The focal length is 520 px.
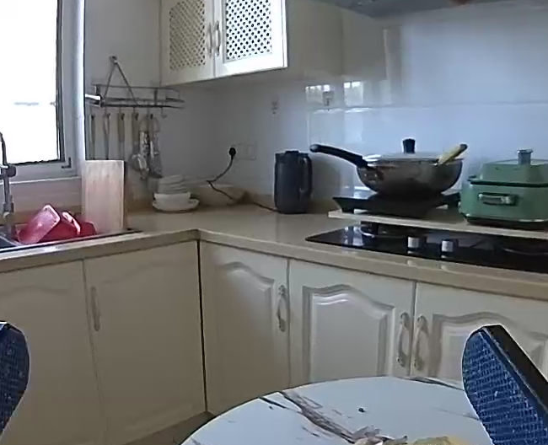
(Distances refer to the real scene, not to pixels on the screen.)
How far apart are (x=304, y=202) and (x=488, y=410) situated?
1.916 metres

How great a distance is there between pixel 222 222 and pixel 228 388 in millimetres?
582

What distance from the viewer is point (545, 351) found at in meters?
0.981

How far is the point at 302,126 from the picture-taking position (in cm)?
210.3

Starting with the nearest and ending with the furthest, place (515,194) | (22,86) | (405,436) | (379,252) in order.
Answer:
(405,436) → (515,194) → (379,252) → (22,86)

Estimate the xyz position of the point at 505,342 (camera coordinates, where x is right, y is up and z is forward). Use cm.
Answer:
(4.8, -2.5, 9.8)

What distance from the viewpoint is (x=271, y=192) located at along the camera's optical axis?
2.256 m

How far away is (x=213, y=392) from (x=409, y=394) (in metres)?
1.181

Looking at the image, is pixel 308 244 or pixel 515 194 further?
pixel 308 244

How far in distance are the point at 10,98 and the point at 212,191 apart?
93.9 centimetres

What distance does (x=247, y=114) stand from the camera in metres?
2.299

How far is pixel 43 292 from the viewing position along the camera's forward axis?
4.372ft

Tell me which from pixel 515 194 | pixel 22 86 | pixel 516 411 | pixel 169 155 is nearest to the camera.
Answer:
pixel 516 411

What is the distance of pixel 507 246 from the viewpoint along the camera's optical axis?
125.0 cm

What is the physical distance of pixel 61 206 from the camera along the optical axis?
190.6 centimetres

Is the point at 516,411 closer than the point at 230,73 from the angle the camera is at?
Yes

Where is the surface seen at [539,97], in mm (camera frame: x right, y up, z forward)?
(831, 370, 1435)

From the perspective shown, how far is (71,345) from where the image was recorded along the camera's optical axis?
1.415m

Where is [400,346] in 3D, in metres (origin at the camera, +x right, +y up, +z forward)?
(0.312, -0.307, 1.233)

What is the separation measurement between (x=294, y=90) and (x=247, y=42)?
13.61 inches

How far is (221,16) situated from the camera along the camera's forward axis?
1907 millimetres

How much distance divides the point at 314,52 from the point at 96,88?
89.2cm
